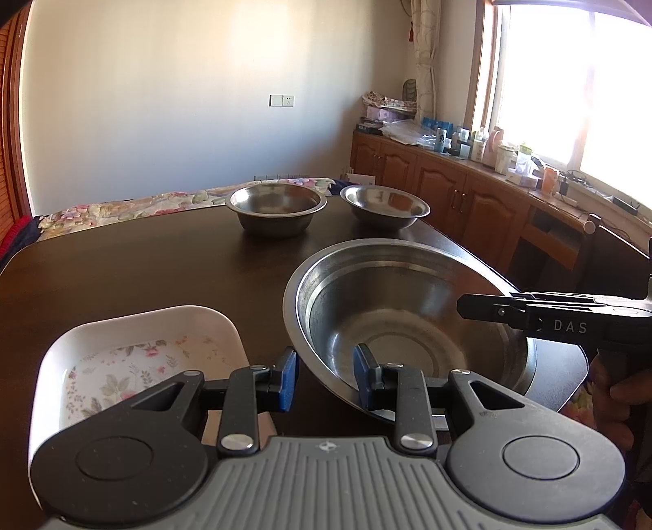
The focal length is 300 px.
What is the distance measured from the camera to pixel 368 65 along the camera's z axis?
1.837 meters

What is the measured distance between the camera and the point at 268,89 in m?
1.705

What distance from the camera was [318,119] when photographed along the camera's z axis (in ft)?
6.436

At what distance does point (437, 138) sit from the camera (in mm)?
1485

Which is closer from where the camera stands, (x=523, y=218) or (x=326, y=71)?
(x=523, y=218)

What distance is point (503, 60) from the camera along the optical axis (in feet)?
4.179

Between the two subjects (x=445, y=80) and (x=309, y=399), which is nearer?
(x=309, y=399)

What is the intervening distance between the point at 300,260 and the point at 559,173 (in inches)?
58.41

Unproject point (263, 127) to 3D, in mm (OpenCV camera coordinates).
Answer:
(-441, -1056, 1844)

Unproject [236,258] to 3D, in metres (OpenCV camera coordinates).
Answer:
(-0.099, -0.025, 0.319)

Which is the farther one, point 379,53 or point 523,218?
point 379,53

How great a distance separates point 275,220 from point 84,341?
23.2cm

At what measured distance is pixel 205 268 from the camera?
29.9 centimetres

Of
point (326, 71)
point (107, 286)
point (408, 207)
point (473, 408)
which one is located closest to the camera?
point (473, 408)

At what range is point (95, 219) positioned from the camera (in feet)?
3.104

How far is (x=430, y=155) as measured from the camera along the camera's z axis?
4.822 feet

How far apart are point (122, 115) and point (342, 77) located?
60.93 inches

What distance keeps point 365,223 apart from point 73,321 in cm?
37.8

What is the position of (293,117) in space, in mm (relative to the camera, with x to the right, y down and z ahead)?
(-238, -1153, 1887)

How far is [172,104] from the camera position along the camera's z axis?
1.492 metres

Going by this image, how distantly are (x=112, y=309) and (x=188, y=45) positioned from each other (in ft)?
6.459

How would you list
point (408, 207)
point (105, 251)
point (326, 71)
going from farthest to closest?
point (326, 71), point (408, 207), point (105, 251)

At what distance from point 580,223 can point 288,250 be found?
1103 millimetres
